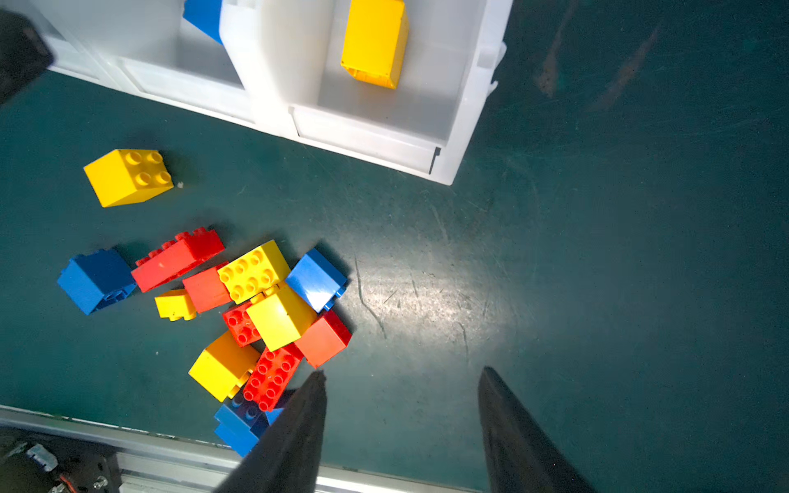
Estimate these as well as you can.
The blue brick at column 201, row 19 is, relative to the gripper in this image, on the left.
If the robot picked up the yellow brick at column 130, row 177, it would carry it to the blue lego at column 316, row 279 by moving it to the right in the frame.
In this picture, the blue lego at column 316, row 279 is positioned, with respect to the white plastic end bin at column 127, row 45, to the right.
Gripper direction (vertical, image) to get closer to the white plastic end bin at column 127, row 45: up.
